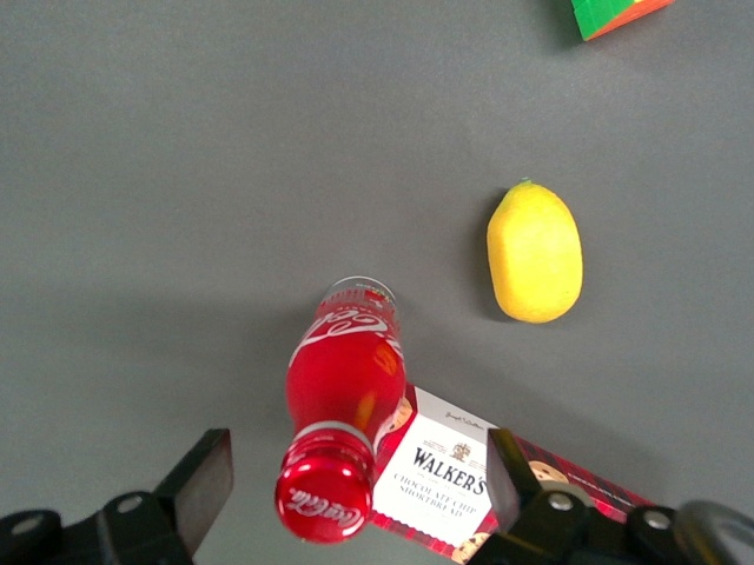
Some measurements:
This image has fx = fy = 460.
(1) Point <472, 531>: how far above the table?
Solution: around 3.9 cm
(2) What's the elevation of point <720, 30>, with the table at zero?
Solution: around 0.0 cm
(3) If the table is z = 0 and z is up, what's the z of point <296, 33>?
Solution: around 0.0 cm
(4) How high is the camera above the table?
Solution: around 29.2 cm
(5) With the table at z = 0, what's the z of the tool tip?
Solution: around 15.1 cm
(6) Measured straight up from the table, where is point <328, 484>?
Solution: around 18.3 cm
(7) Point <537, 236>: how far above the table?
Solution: around 4.6 cm
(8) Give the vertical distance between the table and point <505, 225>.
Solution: around 3.6 cm
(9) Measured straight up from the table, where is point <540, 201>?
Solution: around 3.9 cm
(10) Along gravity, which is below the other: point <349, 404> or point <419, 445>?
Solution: point <419, 445>
